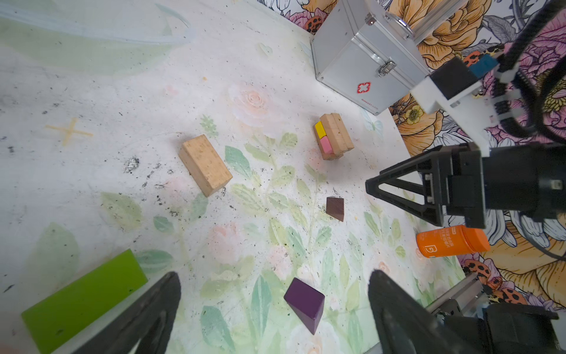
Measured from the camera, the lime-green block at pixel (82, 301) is 140 mm away.
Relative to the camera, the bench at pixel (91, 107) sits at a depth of 213 mm.
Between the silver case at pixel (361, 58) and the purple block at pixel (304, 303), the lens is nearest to the purple block.
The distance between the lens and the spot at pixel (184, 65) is 302 mm.
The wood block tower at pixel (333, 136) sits 367 mm from the camera.
